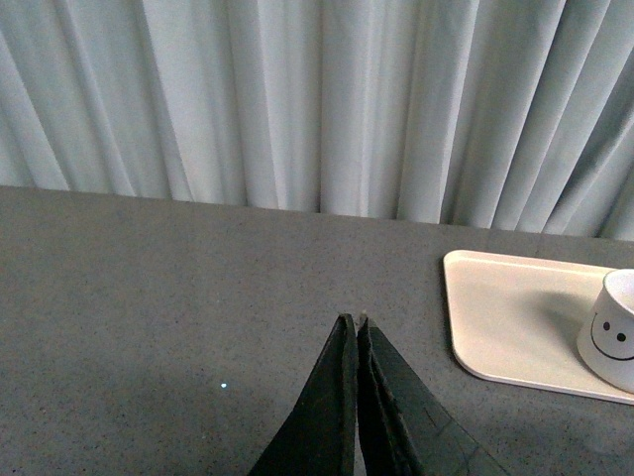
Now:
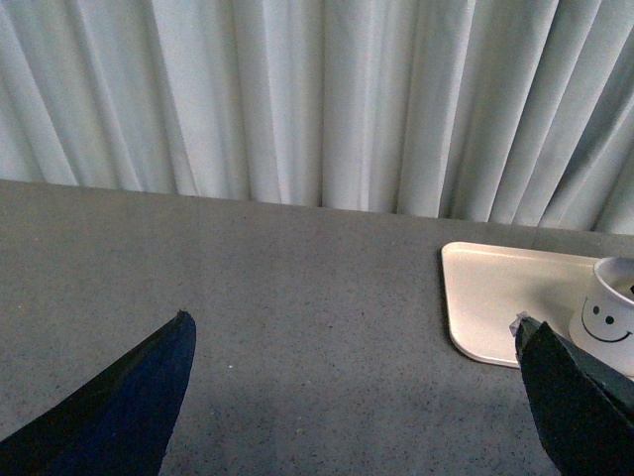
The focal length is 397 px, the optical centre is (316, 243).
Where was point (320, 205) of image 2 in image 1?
[318, 210]
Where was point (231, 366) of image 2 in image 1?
[224, 385]
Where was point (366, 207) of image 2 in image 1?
[365, 212]
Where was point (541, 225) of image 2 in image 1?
[545, 231]
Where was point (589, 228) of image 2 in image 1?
[595, 234]
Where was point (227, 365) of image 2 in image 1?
[220, 384]
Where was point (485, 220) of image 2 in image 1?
[488, 226]
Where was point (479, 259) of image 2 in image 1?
[483, 268]
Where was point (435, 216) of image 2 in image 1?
[436, 222]
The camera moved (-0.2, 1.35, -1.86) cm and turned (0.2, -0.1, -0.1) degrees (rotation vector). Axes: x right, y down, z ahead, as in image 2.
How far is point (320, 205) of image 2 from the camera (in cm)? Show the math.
Same point in image 1: (318, 210)
Lens distortion: small
With the camera's turn undone = (318, 210) rotated by (-0.2, 0.1, 0.1) degrees = (319, 211)
Shift in y = 211 − 205 = 6 px, too small to triangulate
Estimated depth ≈ 73.6 cm
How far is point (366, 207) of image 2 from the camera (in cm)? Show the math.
Same point in image 1: (365, 212)
Lens distortion: small
With the camera's turn undone = (365, 212) rotated by (-0.2, 0.1, 0.1) degrees = (366, 213)
Shift in y = 213 − 207 = 6 px, too small to triangulate
Estimated depth ≈ 71.6 cm
